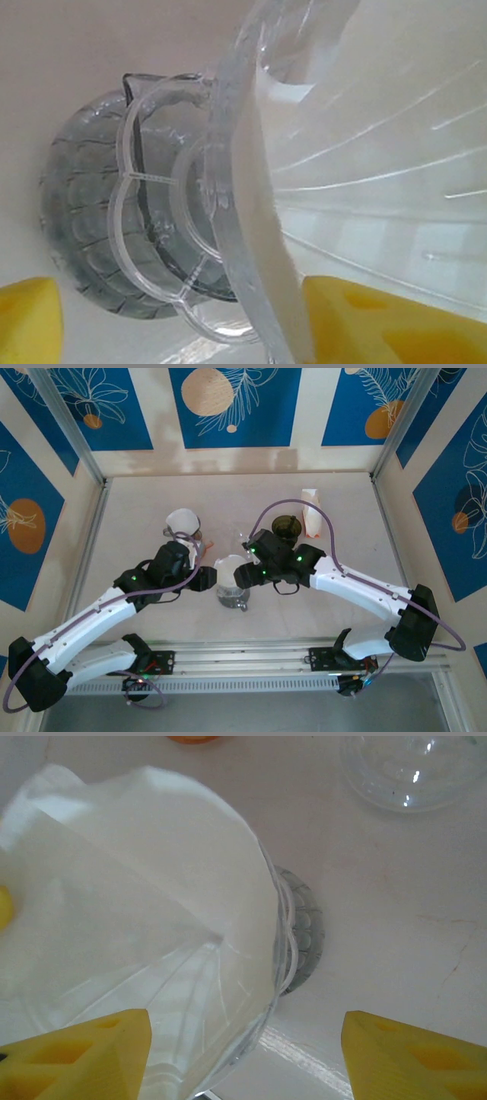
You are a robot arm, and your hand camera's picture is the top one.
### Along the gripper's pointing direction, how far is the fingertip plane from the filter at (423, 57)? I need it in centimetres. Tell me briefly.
The filter at (423, 57): 6.4 centimeters.

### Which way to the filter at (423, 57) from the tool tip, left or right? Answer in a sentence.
That's right.

